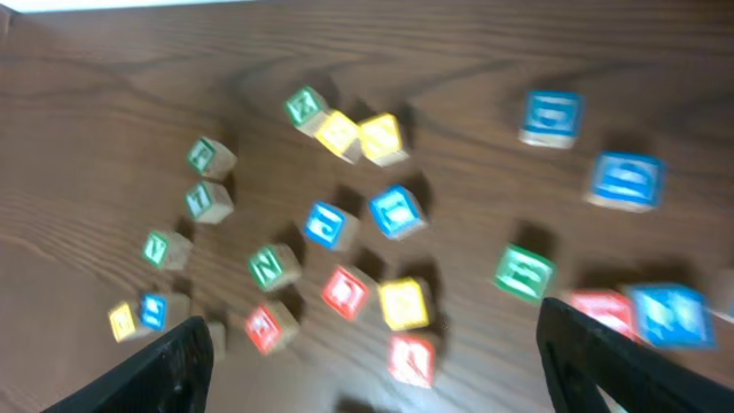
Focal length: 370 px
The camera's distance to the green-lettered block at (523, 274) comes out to 10 inches.
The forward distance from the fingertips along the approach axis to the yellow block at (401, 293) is 6 inches.
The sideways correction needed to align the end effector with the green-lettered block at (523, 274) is 4 inches right.
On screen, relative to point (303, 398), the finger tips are higher.
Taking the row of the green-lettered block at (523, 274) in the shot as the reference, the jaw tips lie below it.
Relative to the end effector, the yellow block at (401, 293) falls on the right.
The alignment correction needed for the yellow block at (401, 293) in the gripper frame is 1 inch right and 4 inches down.
